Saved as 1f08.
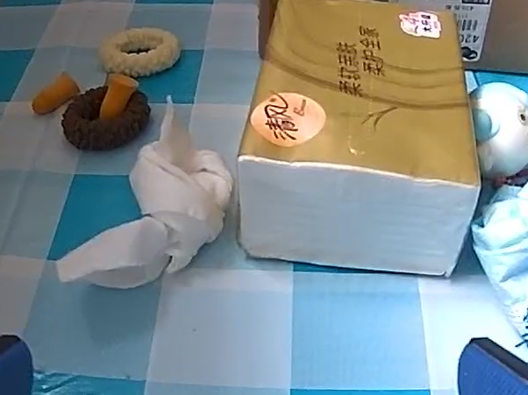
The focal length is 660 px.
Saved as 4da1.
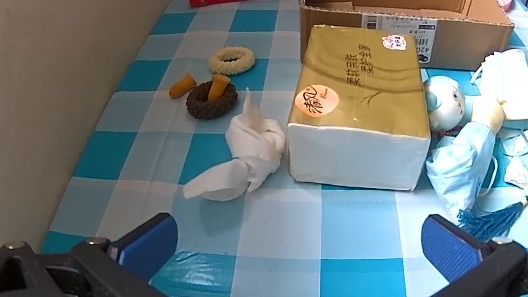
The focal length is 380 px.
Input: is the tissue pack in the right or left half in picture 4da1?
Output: Right.
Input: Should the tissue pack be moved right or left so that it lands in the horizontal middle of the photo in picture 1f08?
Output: Left.
